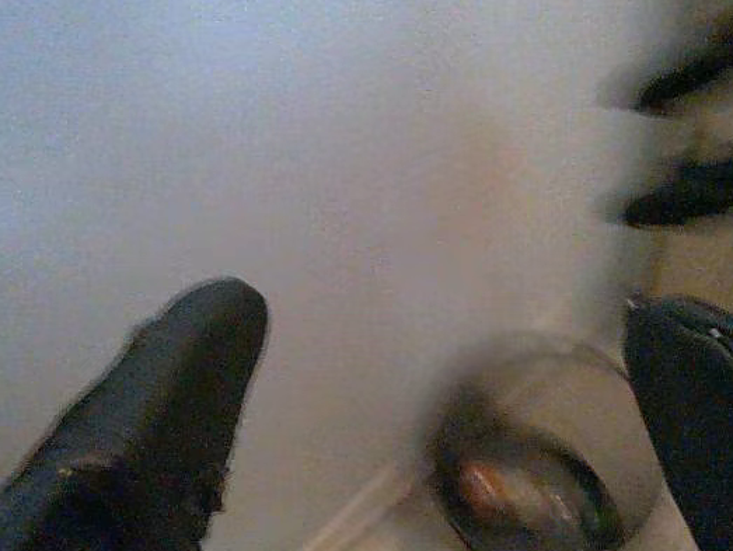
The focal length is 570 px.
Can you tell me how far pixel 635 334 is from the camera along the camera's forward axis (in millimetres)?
96

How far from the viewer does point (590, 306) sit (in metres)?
0.865

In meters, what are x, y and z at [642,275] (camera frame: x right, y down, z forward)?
(0.448, 0.001, 0.903)

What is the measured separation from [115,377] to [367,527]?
77.7cm

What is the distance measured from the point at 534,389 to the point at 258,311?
2.601ft

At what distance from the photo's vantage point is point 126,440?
0.062 metres

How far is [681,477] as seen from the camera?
0.081 m

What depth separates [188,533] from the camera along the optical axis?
0.073 meters

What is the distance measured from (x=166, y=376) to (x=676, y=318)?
0.238ft

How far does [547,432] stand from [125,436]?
0.812 m

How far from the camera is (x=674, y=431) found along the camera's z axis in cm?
8.3

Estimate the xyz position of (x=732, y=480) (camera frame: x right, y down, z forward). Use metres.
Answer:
(0.046, 0.026, 0.069)

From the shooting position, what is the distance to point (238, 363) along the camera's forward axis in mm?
91

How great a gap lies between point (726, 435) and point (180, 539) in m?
0.070

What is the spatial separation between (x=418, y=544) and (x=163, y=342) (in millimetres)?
780

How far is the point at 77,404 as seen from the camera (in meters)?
0.068

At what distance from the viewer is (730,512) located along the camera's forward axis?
69 millimetres

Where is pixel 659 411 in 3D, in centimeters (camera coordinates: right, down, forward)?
(4.6, 2.2, 8.8)
